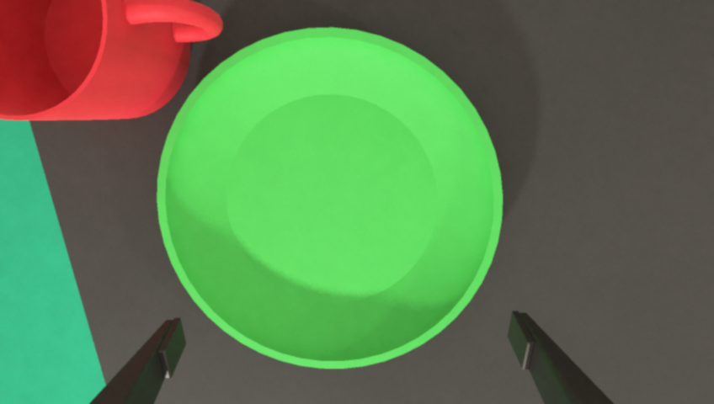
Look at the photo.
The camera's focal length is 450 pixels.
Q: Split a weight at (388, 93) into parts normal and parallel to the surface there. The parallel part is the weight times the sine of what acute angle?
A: About 27 deg
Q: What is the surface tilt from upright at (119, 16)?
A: About 1 deg
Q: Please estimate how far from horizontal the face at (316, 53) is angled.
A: About 39 deg
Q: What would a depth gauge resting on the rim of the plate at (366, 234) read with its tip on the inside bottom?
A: About 2 cm
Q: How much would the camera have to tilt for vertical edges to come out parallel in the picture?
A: About 79 deg
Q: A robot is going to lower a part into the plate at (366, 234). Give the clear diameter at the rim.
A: About 18 cm
